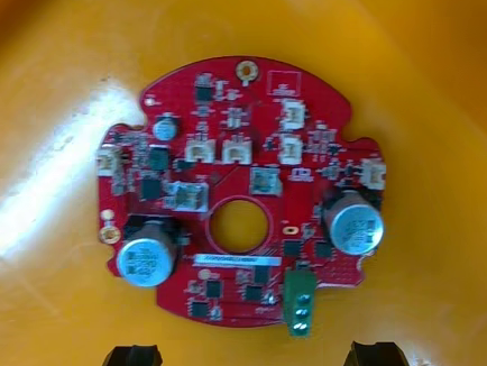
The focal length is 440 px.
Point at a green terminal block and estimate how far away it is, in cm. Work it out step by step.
Pixel: (297, 302)
Edge pixels: (293, 336), (302, 266)
Size in pixels = sqrt((302 - 293)^2 + (336 - 266)^2) = 71 px
Physical size ≈ 2.2 cm
Depth = focal length * physical size / size in pixels = 440 * 2.2 / 71 = 13.6 cm
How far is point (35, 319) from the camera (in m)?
0.151
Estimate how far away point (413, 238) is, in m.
0.154
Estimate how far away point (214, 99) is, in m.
0.134
